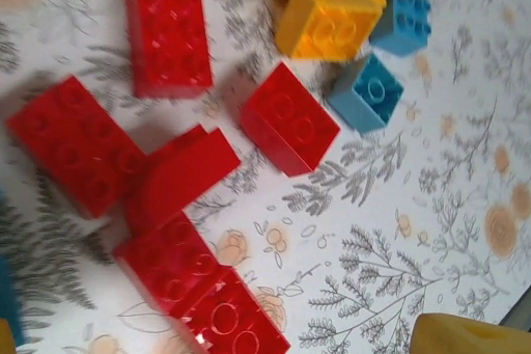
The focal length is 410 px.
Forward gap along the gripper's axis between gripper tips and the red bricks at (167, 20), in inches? Estimated 4.7 inches.
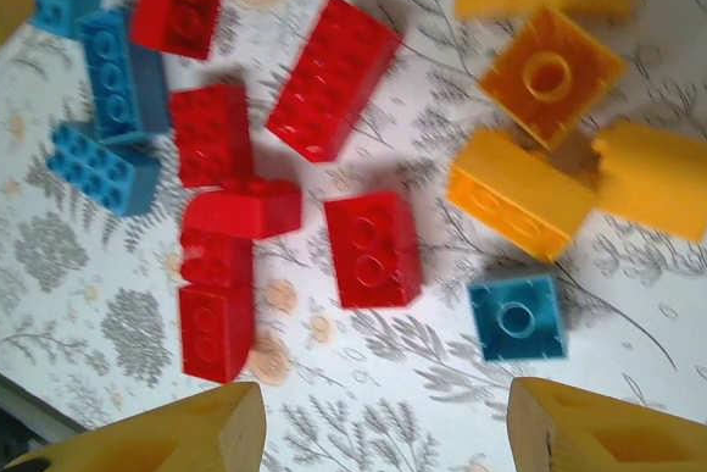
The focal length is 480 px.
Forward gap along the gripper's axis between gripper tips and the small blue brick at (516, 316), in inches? Estimated 3.0 inches.
